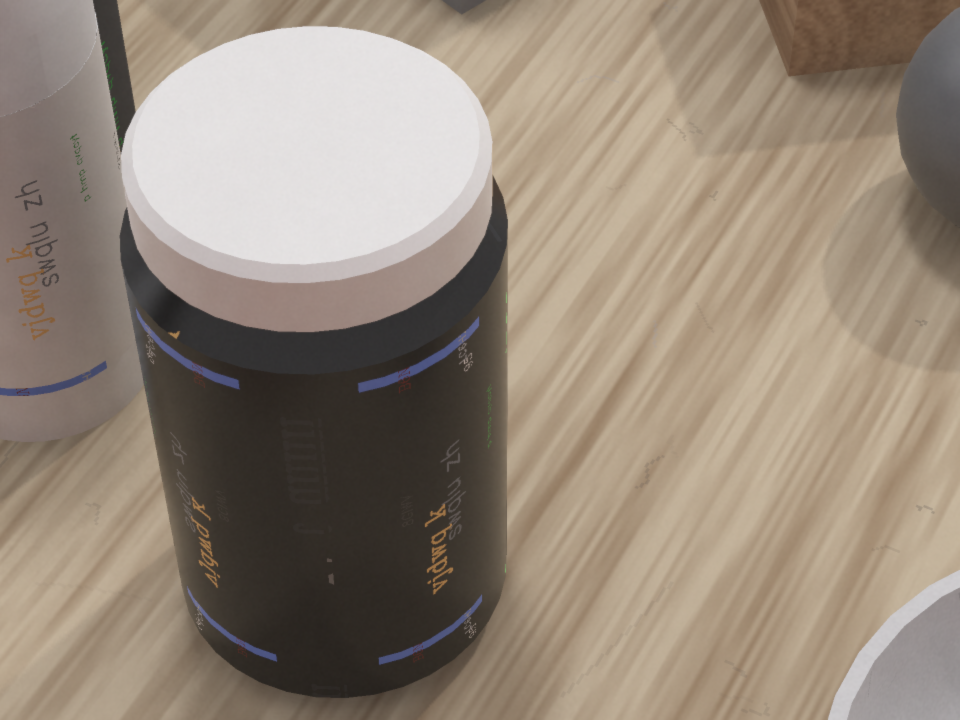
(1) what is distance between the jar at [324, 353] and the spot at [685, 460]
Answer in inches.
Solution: About 5.3 inches.
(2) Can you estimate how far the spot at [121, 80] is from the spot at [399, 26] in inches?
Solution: Roughly 3.2 inches.
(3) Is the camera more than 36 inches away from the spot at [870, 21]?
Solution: No
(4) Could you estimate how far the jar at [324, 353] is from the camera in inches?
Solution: 13.4 inches or so.
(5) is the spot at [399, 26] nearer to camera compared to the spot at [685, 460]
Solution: No
